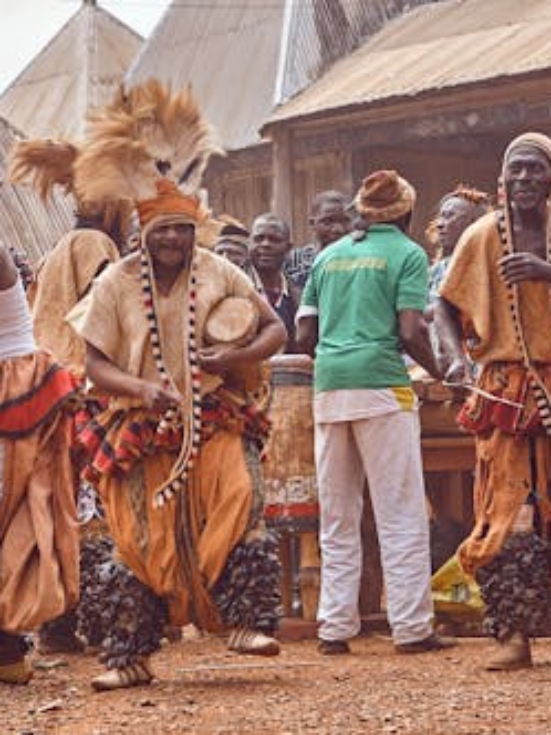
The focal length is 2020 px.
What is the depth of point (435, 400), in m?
9.664
